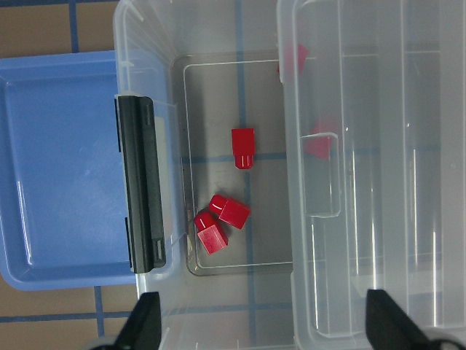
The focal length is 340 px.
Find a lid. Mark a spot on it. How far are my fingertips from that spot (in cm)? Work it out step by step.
Where the fingertips would meet: at (261, 297), depth ≈ 16.0 cm
Lid: at (63, 204), depth ≈ 50.5 cm
Forward = object depth - fingertip depth = 50.5 - 16.0 = 34.5 cm
Right of the fingertips ≈ -26.9 cm
Down from the fingertips ≈ -1.5 cm
Distance = √(forward² + right² + down²) = √(34.5² + (-26.9)² + (-1.5)²) = 43.8 cm
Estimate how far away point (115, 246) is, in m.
0.513
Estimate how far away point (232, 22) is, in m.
0.404
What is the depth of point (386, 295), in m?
0.136
